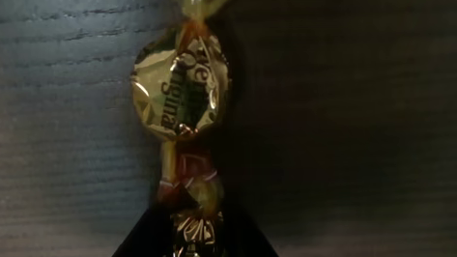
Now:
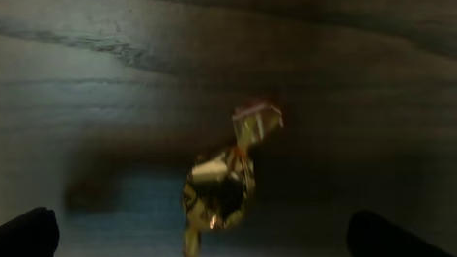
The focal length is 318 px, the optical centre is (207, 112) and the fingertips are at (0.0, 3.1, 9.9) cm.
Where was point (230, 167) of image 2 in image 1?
[181, 48]
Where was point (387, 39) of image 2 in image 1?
out of view
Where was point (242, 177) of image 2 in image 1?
[202, 58]
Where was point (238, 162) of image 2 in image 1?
[193, 40]
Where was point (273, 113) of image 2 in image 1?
out of view
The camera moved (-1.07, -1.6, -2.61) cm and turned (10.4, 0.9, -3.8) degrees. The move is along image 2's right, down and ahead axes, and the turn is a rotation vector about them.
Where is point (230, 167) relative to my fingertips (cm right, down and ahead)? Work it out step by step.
Same point in image 1: (181, 48)
Lens distortion: small
Corrected for the turn = (181, 48) rotated by (-10.4, -0.9, 3.8) degrees = (179, 105)
Disparity in y = 105 - 167 = -62 px
Pixels from centre = 105 - 112 = -7 px
Depth = (focal length * move down - pixels from centre * move ahead) / disparity = (318 * (-1.6) - (-7) * (-2.61)) / (-62) = (-508.8 - 18.27) / (-62) = -527.07 / (-62) = 8.5 cm
Right of the camera = (x - centre x) * depth / focal length = (230 - 207) * 8.5 / 318 = 0.6 cm
Down from the camera = (y - centre y) * depth / focal length = (167 - 112) * 8.5 / 318 = 1.5 cm
Offset = (right, down, depth) - fingertips = (0.6, 1.5, 8.5) - (0.0, 3.1, 9.9) = (0.6, -1.6, -1.4) cm
Would the fingertips close on that exact spot? no
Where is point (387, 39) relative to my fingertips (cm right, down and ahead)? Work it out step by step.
Same point in image 1: out of view, so can't triangulate
Estimated depth ≈ 9.2 cm
Right of the camera = (x - centre x) * depth / focal length = (387 - 207) * 9.2 / 318 = 5.2 cm
Down from the camera = (y - centre y) * depth / focal length = (39 - 112) * 9.2 / 318 = -2.1 cm
Offset = (right, down, depth) - fingertips = (5.2, -2.1, 9.2) - (0.0, 3.1, 9.9) = (5.2, -5.2, -0.7) cm
Would the fingertips close on that exact spot? no
